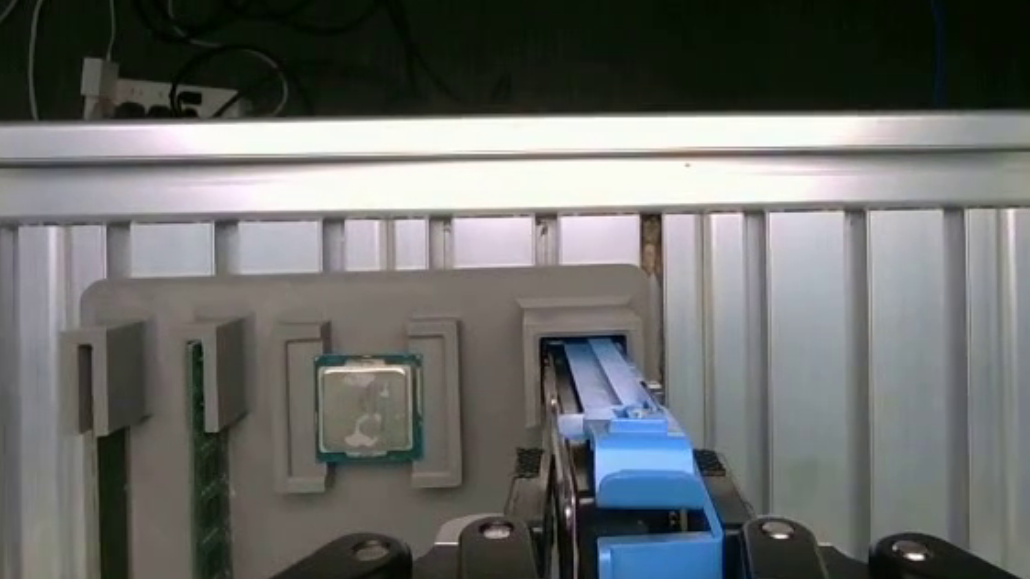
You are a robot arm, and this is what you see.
Set the gripper width for the processor chip: how wide is it?
A. 1.7 cm
B. 3.5 cm
=> B
How far off is the processor chip from whoever took this picture?
A. 36.1 cm
B. 24.9 cm
C. 17.2 cm
=> B
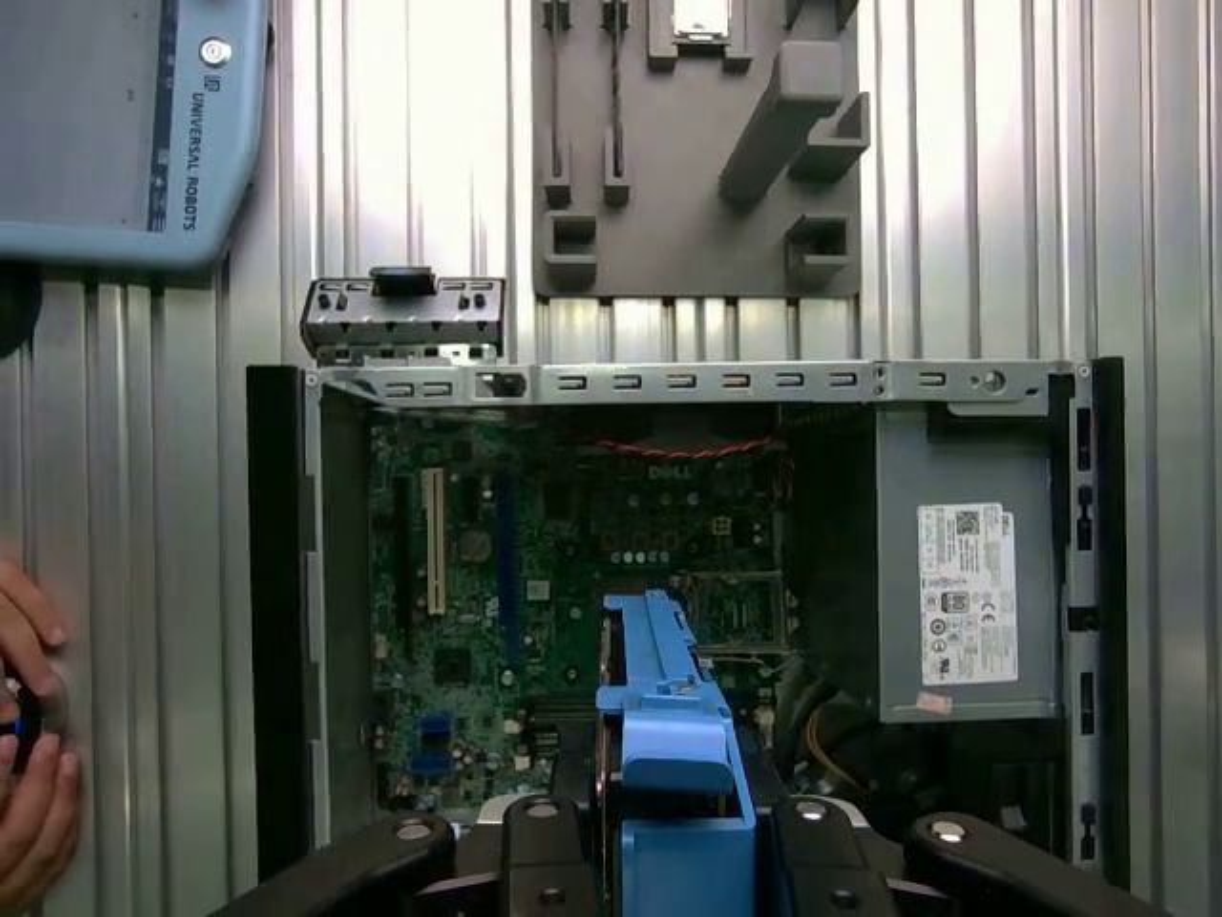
Set the gripper width for the white label seen at [969, 597]: how wide is it?
A. 19.8 cm
B. 4.1 cm
C. 43.4 cm
D. 9.0 cm
=> B
How far off is the motherboard from whoever took this picture?
A. 45.4 cm
B. 91.2 cm
=> A
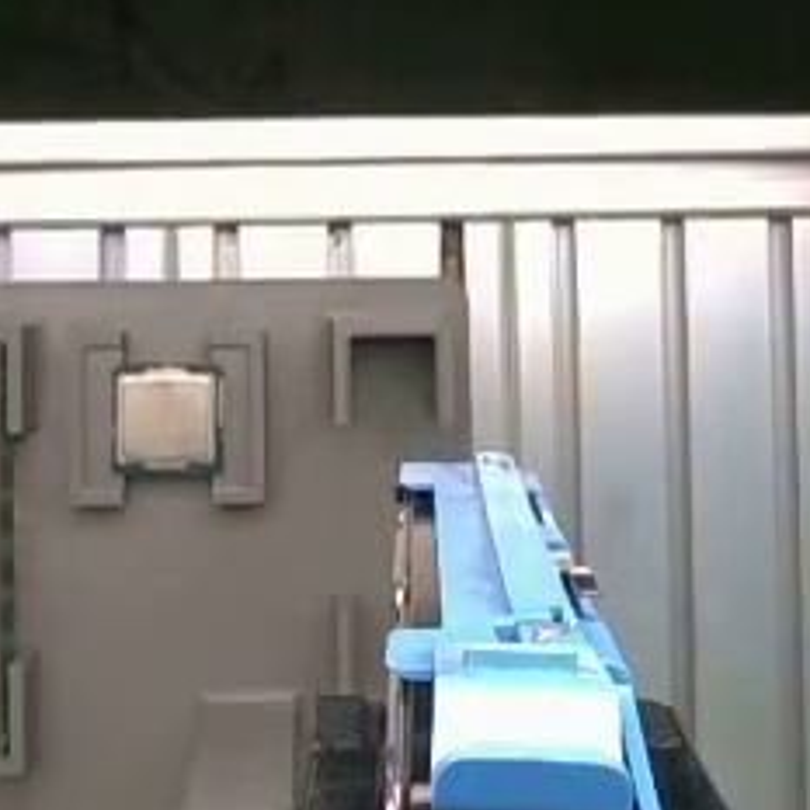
Set the gripper width for the square silver processor chip: how wide is it?
A. 3.3 cm
B. 2.3 cm
=> A
How far off is the square silver processor chip from whoever took this picture?
A. 25.4 cm
B. 14.1 cm
C. 7.8 cm
D. 45.8 cm
=> D
